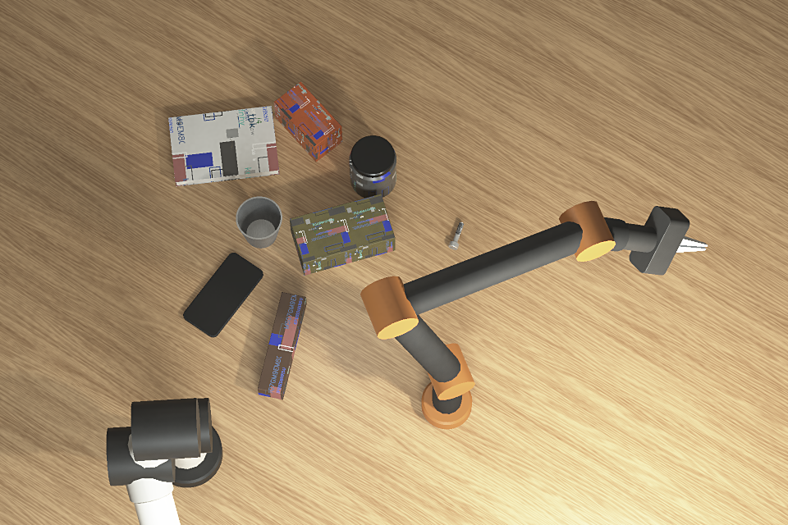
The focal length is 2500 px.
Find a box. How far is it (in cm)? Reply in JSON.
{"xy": [281, 345], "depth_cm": 459.4}
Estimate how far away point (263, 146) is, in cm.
475.6
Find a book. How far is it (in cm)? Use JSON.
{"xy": [223, 146], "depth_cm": 475.6}
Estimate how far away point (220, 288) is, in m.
4.665
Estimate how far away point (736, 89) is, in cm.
482.1
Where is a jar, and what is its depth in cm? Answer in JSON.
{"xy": [373, 166], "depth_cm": 463.7}
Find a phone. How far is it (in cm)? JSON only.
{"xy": [223, 294], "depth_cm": 466.1}
